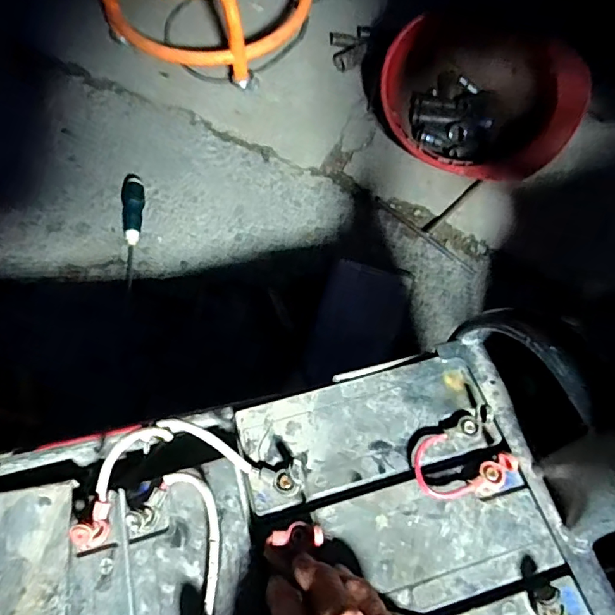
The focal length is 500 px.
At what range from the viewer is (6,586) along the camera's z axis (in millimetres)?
280

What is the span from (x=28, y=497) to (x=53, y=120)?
28.59 inches

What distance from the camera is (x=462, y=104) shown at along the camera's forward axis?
2.532 feet

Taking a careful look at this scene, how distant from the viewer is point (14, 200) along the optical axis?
77.3 cm

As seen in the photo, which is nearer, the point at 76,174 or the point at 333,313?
the point at 333,313

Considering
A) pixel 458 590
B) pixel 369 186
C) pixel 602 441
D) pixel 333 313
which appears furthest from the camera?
pixel 369 186

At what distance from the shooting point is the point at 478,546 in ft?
1.003

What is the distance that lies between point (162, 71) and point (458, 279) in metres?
0.609

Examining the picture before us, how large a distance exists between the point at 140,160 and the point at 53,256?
19.9 cm

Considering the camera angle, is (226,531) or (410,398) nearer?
(226,531)

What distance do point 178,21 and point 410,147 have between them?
1.631 ft

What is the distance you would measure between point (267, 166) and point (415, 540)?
2.043ft

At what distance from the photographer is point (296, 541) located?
30.4cm

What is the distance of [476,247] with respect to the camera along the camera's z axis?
2.439 feet

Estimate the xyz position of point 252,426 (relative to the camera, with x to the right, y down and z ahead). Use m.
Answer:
(-0.039, 0.083, 0.348)

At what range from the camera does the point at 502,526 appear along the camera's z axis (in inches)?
12.24

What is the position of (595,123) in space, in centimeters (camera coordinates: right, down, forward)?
(48.2, -30.7, 83.3)

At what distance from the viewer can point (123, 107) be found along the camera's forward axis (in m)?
0.835

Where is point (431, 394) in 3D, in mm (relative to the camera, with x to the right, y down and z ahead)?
(90, 63, 360)

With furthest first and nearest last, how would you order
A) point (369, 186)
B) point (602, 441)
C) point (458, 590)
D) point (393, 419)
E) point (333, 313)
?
1. point (369, 186)
2. point (333, 313)
3. point (393, 419)
4. point (458, 590)
5. point (602, 441)

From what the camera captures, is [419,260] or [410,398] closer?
[410,398]

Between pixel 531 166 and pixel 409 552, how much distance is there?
1.844 ft

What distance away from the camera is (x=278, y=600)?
26.9 centimetres
